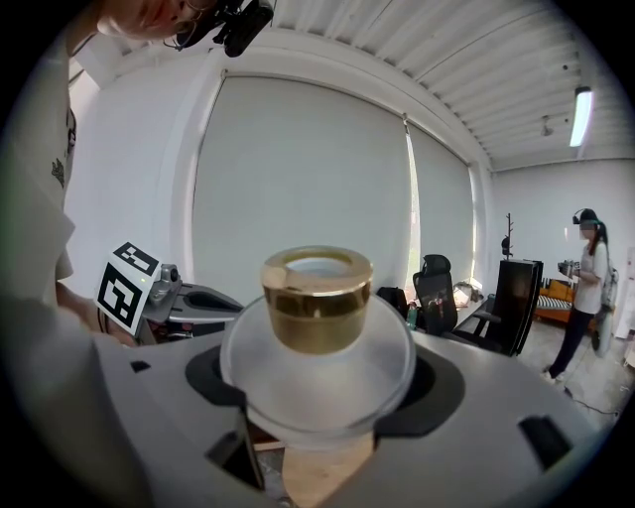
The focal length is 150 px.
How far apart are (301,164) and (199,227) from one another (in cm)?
76.8

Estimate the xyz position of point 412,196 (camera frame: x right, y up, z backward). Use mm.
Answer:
(940, 570, -1321)

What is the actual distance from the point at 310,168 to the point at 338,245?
58.7 cm

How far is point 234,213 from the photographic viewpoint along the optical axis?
0.822 m

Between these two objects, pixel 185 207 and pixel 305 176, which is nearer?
pixel 185 207

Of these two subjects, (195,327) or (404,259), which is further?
(404,259)

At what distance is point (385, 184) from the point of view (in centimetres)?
119.3

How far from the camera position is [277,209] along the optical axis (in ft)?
2.983

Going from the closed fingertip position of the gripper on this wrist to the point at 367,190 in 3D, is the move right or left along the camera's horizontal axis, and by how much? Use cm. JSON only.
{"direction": "right", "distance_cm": 40.0}

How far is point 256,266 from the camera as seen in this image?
2.922 ft

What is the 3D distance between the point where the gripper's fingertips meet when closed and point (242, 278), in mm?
897

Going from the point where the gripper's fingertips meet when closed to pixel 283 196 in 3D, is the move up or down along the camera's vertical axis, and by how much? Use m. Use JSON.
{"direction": "up", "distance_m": 0.415}

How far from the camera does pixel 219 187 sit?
2.543 ft

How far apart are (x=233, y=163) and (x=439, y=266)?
1723 millimetres

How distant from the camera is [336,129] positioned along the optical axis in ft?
3.272

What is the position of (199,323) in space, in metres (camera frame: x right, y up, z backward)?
(-0.144, -0.086, -0.144)

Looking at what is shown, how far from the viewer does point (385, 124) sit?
45.62 inches

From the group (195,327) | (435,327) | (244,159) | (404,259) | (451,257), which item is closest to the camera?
(195,327)

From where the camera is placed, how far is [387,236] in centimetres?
124.9

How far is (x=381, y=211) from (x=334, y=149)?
633 mm

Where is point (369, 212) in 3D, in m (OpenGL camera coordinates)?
(0.408, 0.328, -1.156)

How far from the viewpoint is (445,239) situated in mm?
1552

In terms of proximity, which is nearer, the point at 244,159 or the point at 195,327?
the point at 195,327

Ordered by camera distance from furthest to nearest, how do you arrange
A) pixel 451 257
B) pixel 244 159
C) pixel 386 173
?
pixel 451 257
pixel 386 173
pixel 244 159

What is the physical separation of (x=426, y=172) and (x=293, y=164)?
58.21 inches

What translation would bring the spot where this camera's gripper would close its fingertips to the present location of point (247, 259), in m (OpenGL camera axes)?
(-0.432, 0.015, -0.762)

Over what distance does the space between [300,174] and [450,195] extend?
6.634 feet
